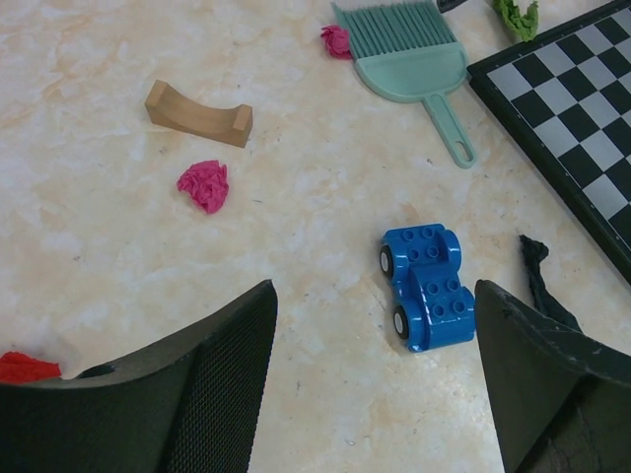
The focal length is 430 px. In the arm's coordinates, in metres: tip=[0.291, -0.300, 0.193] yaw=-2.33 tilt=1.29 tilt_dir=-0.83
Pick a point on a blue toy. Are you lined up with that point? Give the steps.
Blue toy: at (434, 319)
Spot straight below the gripper: (322, 360)
Offset right in the picture: about 0.073 m
Offset up in the picture: about 0.024 m
Picture right, in the arm's axes = (cos(yaw), sin(yaw)) = (cos(-2.33), sin(-2.33)) = (-0.688, -0.725)
Picture up, in the arm's axes = (-sin(yaw), cos(yaw)) = (0.725, -0.688)
Move = offset right * picture right + offset up * picture up = 0.073 * (-0.688, -0.725) + 0.024 * (0.725, -0.688) = (-0.033, -0.069) m
Goal = tip + move = (0.291, -0.300) + (-0.033, -0.069) = (0.258, -0.369) m
Length of the move = sqrt((-0.033)^2 + (-0.069)^2) = 0.076 m
Lined up (within 0.02 m)? 0.076 >= 0.02, so no
